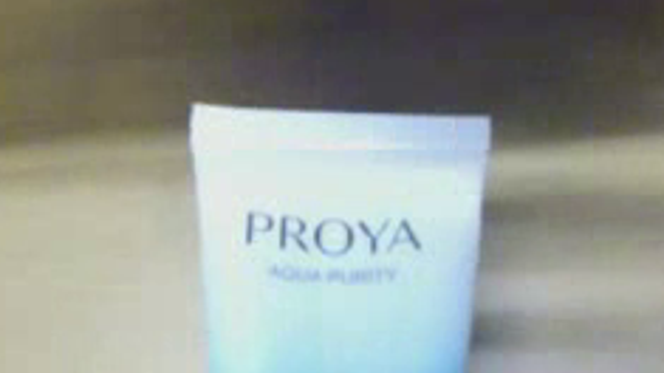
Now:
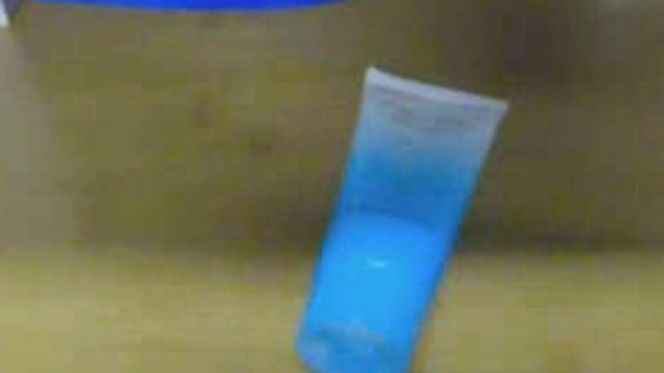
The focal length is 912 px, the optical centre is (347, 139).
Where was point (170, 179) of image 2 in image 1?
out of view
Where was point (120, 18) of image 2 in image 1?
out of view
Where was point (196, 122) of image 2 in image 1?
out of view
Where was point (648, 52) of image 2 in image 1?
out of view
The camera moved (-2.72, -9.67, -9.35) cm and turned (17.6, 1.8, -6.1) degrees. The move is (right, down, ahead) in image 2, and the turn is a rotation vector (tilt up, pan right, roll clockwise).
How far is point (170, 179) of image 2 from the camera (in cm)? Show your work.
Match in image 1: out of view, so can't triangulate
Estimated depth ≈ 29.1 cm
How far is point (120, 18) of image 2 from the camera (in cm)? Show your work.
Match in image 1: out of view, so can't triangulate
Estimated depth ≈ 35.0 cm
